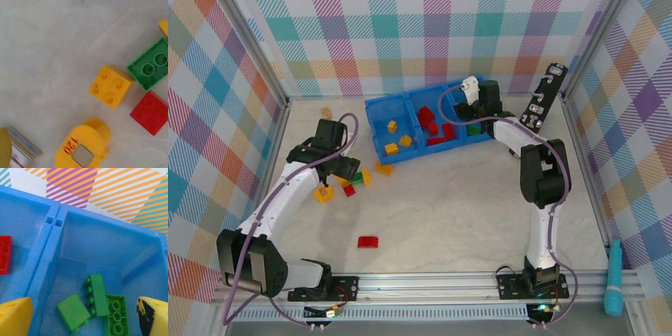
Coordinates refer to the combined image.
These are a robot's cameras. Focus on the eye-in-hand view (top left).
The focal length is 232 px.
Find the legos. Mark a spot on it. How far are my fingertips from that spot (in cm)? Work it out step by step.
Where the fingertips would meet: at (101, 139), depth: about 9.3 cm
Legos: at (156, 64), depth: about 22.7 cm
Ahead = object depth - fingertip depth = 22.7 - 9.3 = 13.4 cm
Right of the fingertips: about 5.5 cm
Down from the fingertips: about -2.3 cm
Distance = sqrt(ahead^2 + right^2 + down^2) = sqrt(13.4^2 + 5.5^2 + (-2.3)^2) = 14.7 cm
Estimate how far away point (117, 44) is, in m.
0.258
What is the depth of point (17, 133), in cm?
29.3
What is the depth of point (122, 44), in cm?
25.7
